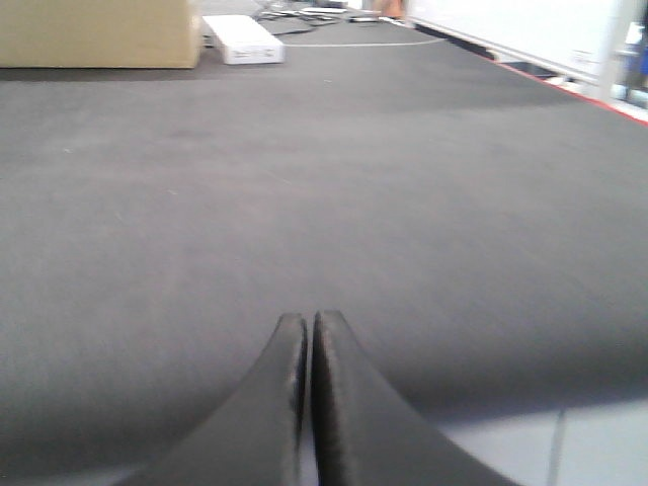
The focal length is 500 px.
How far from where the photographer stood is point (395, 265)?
0.451m

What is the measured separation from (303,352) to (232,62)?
1.241 meters

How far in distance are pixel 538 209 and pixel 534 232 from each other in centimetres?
5.6

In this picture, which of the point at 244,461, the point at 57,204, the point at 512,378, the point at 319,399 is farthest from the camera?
the point at 57,204

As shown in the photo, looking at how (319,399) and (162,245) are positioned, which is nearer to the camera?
(319,399)

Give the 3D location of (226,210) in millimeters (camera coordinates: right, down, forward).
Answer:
(-93, -12, 540)

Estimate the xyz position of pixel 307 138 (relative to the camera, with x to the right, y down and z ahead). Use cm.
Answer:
(-0.7, -12.5, 75.7)

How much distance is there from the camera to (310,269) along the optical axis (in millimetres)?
442

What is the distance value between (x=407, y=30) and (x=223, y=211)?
59.27 inches

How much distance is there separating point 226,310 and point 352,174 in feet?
0.977

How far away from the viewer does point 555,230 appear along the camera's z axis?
510 mm

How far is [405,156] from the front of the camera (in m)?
0.695

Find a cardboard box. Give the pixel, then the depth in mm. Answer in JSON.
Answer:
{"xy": [96, 33], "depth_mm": 1134}

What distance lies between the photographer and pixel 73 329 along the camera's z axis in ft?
1.212

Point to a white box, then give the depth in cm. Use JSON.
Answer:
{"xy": [244, 38], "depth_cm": 131.1}

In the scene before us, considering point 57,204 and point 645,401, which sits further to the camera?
point 57,204

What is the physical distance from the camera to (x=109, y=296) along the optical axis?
1.323ft

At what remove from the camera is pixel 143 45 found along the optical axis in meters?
1.155

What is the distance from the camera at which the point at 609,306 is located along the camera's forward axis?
0.411 m
